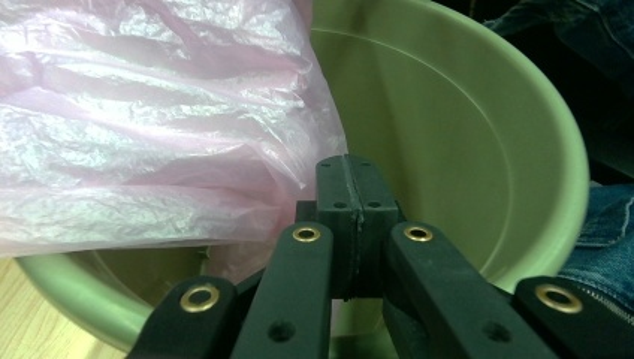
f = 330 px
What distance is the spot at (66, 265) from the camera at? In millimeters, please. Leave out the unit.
86
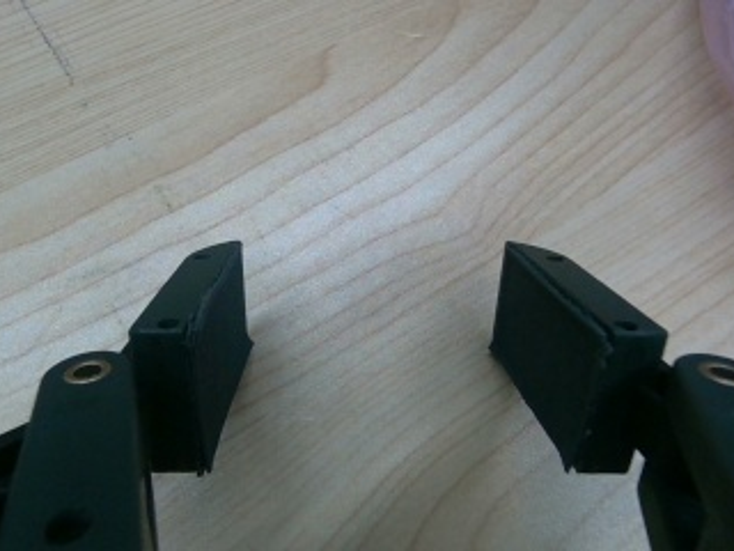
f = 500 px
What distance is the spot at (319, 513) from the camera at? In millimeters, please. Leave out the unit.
95
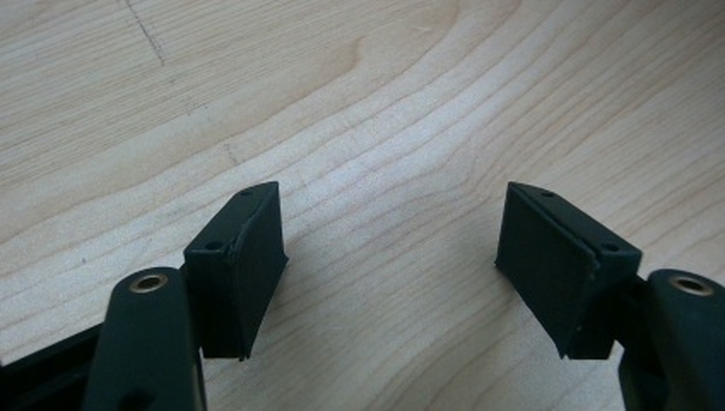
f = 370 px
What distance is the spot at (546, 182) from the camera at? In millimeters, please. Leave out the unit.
123
